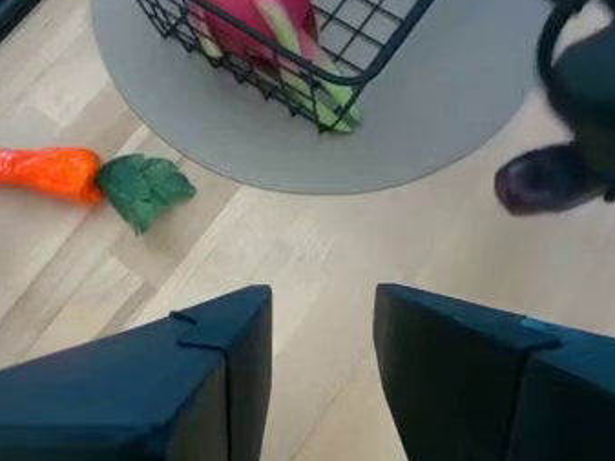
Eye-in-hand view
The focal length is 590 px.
**Question:** From the jaws, how far left or right is the carrot at x=55, y=170? Measure in mm. A rough figure will do.
**Answer:** left 158

**Question:** What is the projected distance from the fingertips to the carrot at x=55, y=170 along the approach direction? Measure in mm. A rough figure will do. Digits only.
**Answer:** 301

